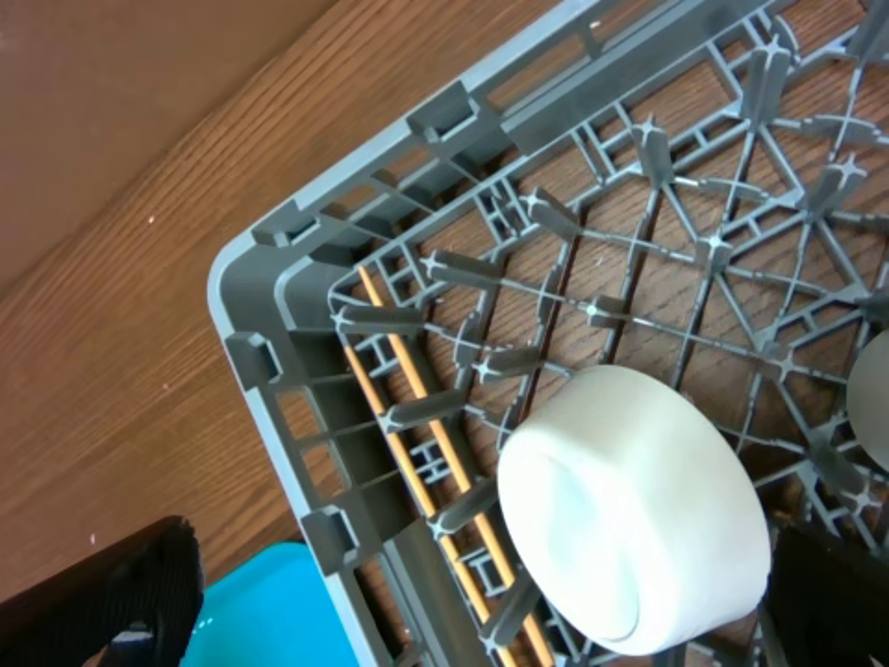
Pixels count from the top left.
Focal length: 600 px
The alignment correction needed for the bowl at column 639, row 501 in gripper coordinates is 5.2 centimeters to the right and 6.6 centimeters down.
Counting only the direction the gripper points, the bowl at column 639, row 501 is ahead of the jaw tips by 9.0 centimeters.
